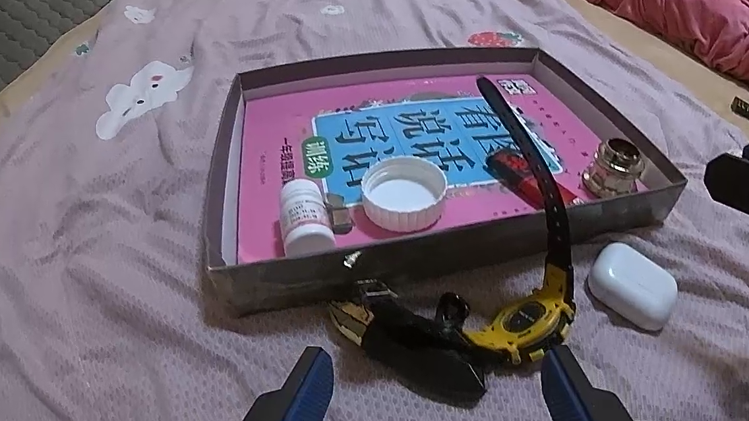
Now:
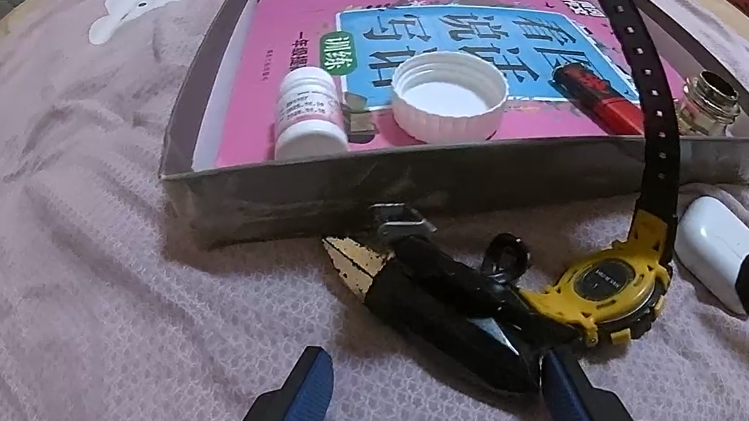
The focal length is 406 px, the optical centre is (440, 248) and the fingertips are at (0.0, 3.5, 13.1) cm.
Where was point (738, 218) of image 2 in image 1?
[644, 256]
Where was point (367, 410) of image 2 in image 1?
[365, 417]
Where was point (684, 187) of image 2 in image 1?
[595, 238]
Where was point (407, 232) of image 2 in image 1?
[380, 298]
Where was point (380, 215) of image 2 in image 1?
[362, 288]
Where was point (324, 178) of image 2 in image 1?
[321, 265]
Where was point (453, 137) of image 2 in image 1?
[409, 226]
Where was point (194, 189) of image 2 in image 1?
[232, 277]
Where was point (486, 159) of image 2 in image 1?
[433, 242]
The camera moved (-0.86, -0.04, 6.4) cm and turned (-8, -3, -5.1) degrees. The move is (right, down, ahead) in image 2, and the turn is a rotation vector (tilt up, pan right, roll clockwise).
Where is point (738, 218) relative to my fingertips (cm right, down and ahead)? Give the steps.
Same point in image 1: (644, 256)
Lens distortion: too large to triangulate
Estimated depth: about 16.5 cm
Right of the camera: about 15.1 cm
Down from the camera: about -1.5 cm
Offset = (right, down, depth) - fingertips = (15.1, -1.5, 16.5) - (0.0, 3.5, 13.1) = (15.1, -5.0, 3.4) cm
Between the fingers? no
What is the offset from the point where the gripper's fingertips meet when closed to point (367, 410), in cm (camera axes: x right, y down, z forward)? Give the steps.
Same point in image 1: (365, 417)
Lens distortion: too large to triangulate
Estimated depth: about 11.5 cm
Right of the camera: about -2.2 cm
Down from the camera: about 4.9 cm
Offset = (right, down, depth) - fingertips = (-2.2, 4.9, 11.5) - (0.0, 3.5, 13.1) = (-2.2, 1.4, -1.6) cm
Between the fingers? maybe
